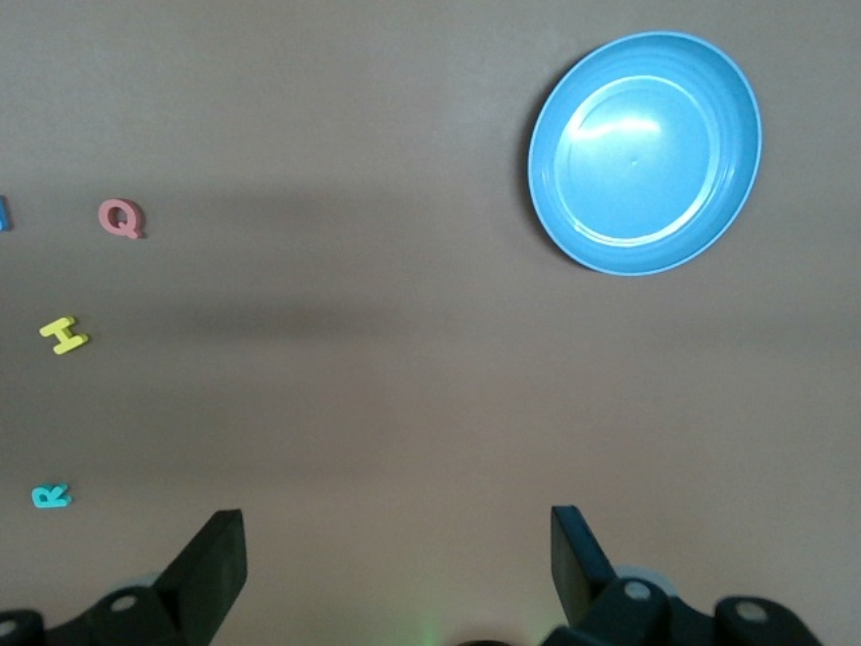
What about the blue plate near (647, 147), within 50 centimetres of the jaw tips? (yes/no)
yes
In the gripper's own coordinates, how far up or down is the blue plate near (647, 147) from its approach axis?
up 18.0 centimetres
